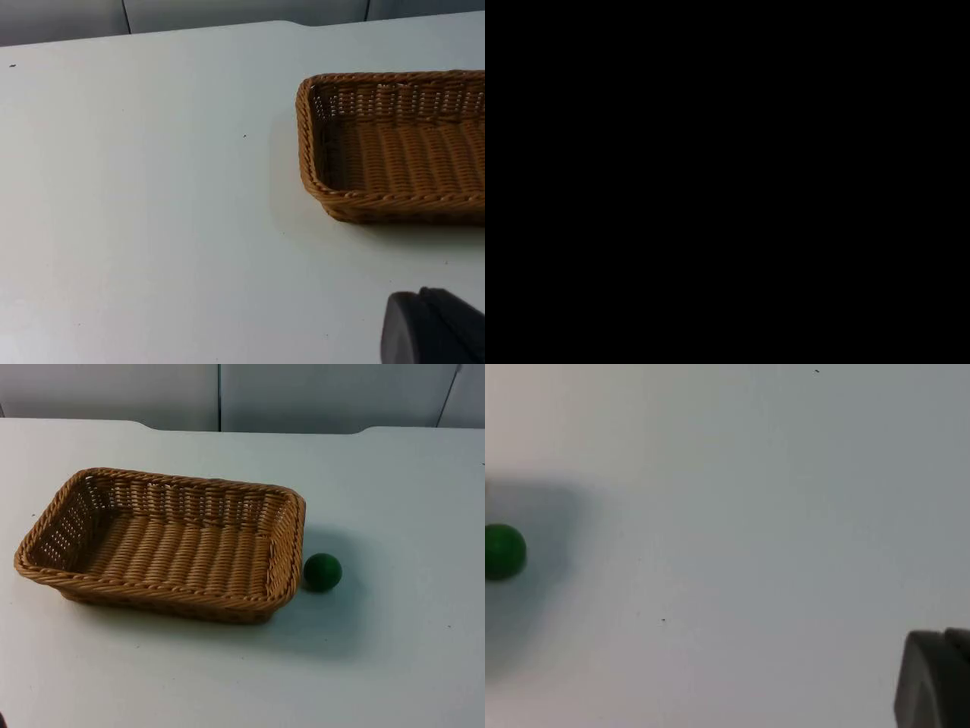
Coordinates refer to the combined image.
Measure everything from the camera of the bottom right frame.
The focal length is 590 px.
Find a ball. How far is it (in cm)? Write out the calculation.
Location: (496, 551)
Edge pixels: (496, 524), (496, 581)
Span in pixels = 581 - 524 = 57 px
Physical span ≈ 4.7 cm
Depth = focal length · physical span / span in pixels = 590 · 4.7 / 57 = 48.6 cm
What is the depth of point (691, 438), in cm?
61.4
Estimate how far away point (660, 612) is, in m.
0.464
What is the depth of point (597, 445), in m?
0.610
